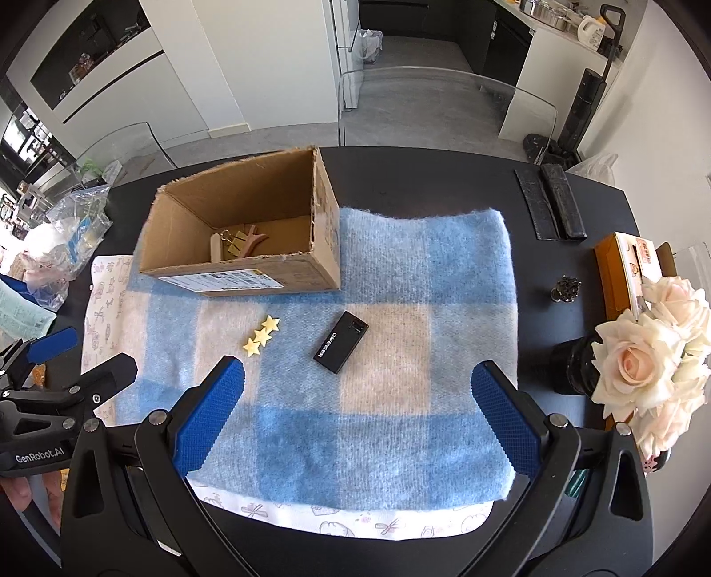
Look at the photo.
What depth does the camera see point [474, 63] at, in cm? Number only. 152.6
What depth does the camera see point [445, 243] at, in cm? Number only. 32.9
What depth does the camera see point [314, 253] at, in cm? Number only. 20.1
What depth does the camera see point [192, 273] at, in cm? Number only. 22.7
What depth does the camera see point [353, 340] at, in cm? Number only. 30.2
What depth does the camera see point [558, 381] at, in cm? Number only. 28.0
